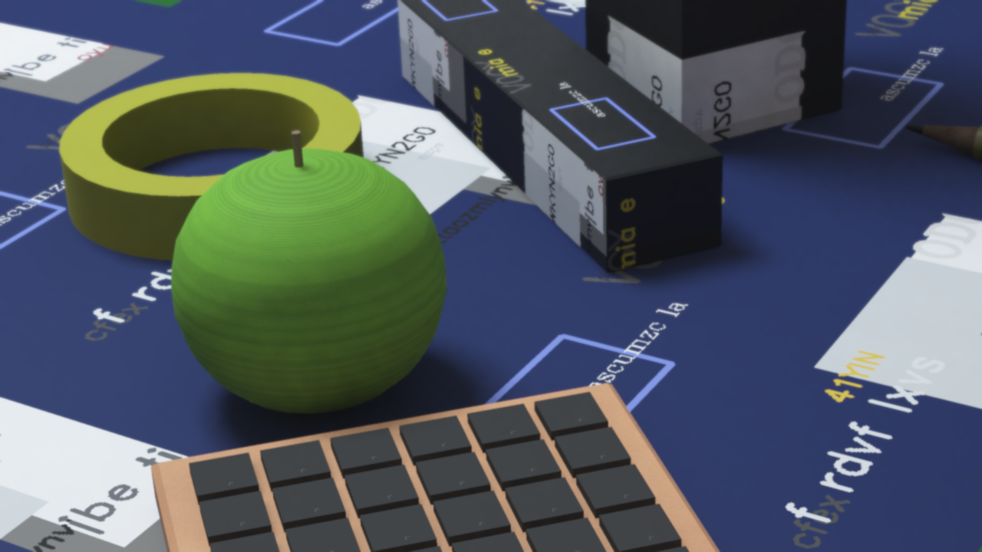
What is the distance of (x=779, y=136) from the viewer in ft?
2.430

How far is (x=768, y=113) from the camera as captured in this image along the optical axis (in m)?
0.743

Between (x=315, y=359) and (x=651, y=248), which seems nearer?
(x=315, y=359)

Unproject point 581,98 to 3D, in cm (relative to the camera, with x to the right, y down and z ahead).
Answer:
(3.1, -6.1, 69.2)

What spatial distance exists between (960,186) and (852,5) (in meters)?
0.179

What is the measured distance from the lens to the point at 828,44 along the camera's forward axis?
0.743 meters

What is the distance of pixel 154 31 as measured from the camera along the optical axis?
2.824ft

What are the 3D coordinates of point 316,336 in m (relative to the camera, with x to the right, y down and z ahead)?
(-0.047, 0.016, 0.542)

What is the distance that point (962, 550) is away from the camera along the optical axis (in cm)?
51.2

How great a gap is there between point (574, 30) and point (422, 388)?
0.952 ft

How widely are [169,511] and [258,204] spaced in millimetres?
88

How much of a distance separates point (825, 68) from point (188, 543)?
1.136 feet

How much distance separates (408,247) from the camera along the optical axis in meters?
0.554

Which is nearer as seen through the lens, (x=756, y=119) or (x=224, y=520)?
(x=224, y=520)

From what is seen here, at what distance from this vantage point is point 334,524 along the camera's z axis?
503 mm

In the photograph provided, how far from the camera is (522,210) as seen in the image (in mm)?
694

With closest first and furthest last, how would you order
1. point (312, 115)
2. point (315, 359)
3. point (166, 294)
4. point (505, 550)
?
1. point (505, 550)
2. point (315, 359)
3. point (166, 294)
4. point (312, 115)
